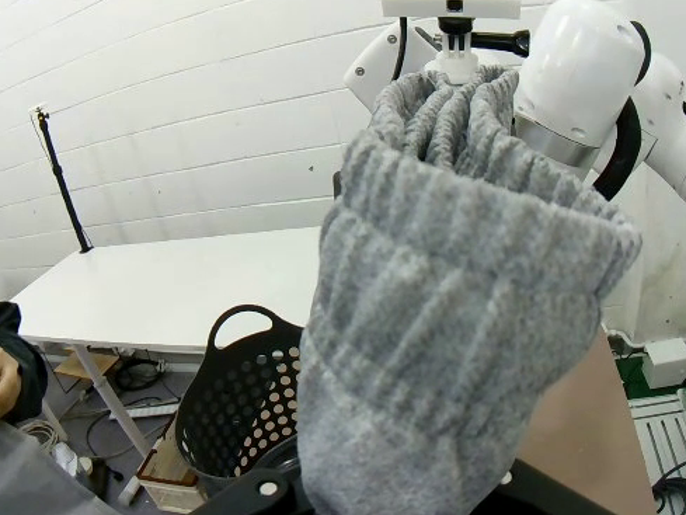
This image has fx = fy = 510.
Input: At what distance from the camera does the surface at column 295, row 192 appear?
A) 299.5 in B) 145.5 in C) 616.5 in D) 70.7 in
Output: D
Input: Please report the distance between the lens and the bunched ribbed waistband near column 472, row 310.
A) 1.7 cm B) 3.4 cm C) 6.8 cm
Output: C
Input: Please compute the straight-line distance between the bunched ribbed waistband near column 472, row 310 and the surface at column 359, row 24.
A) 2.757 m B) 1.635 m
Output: B
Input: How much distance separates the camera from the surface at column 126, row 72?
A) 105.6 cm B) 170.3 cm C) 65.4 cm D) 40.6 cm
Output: B
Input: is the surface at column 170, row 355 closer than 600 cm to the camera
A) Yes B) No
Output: A
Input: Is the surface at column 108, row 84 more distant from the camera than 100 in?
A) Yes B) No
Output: B
